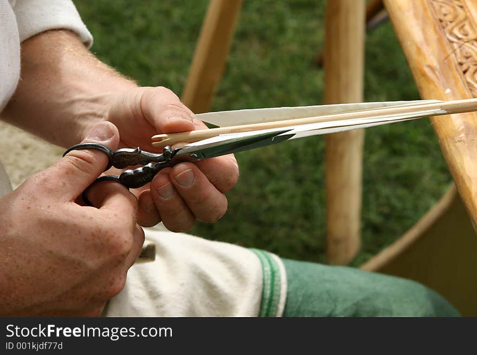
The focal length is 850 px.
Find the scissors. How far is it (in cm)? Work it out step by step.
Pixel: (173, 155)
Edges: (63, 155), (294, 134)
Size in the image = √((294 - 63)² + (155 - 134)²) = 232 px
Actual size ≈ 16.8 cm
Distance from the camera = focal length × actual size / size in the image = 850 × 16.8 / 232 = 61.6 cm
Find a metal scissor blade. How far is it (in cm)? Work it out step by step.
Pixel: (233, 145)
Edges: (175, 155), (293, 134)
Size in the image = √((293 - 175)² + (155 - 134)²) = 120 px
Actual size ≈ 8.5 cm
Distance from the camera = focal length × actual size / size in the image = 850 × 8.5 / 120 = 60.2 cm
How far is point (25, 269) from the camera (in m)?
0.585
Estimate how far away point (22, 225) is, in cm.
58.6
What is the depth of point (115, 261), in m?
0.599
